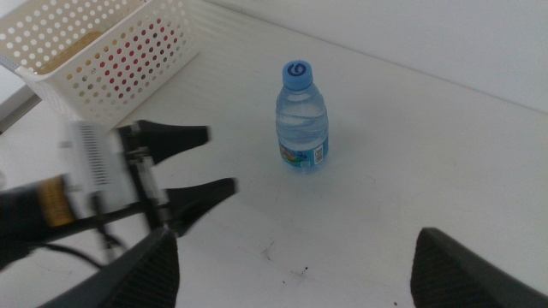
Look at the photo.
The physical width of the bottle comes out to 6.1 cm.
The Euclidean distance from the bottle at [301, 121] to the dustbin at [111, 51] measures 28.5 cm.
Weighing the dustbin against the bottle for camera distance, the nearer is the bottle.
